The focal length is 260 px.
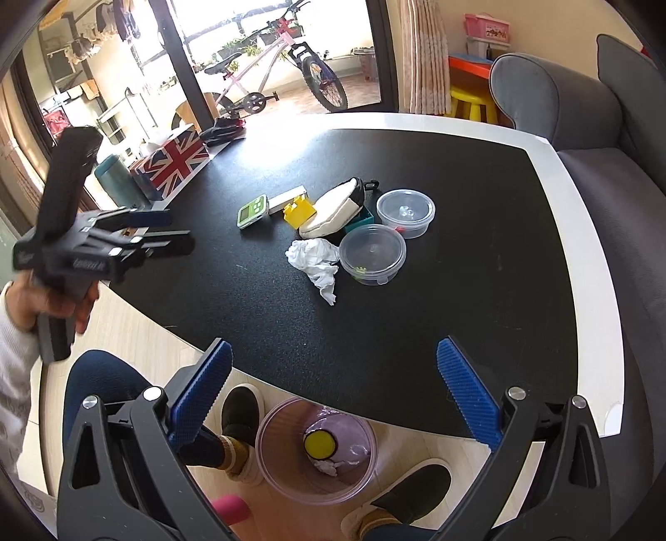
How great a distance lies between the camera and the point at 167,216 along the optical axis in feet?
0.77

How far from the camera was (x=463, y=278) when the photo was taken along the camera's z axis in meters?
0.22

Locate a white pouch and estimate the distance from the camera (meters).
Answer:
(333, 210), 0.228 meters

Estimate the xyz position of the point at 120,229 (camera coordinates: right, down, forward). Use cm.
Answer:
(-21.5, -4.1, 19.0)

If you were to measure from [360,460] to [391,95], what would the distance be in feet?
5.67

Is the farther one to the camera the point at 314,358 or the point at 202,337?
the point at 202,337

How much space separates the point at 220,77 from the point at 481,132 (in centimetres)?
159.0

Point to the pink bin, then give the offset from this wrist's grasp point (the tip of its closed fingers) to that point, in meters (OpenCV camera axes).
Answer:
[273, 470], offset (-0.109, 0.326, 0.219)

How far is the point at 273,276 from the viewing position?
0.855ft

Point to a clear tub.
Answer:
(372, 254)

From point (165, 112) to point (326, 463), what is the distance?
131.96 inches

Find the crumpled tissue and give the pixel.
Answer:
(317, 259)

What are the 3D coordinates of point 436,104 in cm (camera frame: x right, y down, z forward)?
(54.7, -87.5, 106.8)

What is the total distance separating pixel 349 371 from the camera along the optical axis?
0.622ft

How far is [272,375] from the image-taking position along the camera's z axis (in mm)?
198

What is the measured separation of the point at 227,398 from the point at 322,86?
174.8 centimetres

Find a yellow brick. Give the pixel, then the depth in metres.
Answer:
[298, 211], 0.267 metres

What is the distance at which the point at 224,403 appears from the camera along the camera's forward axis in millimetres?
591

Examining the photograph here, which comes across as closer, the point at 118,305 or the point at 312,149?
the point at 312,149

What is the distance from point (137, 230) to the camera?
0.40 meters

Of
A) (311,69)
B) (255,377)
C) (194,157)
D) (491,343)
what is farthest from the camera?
(311,69)

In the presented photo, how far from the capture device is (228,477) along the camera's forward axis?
0.42 meters
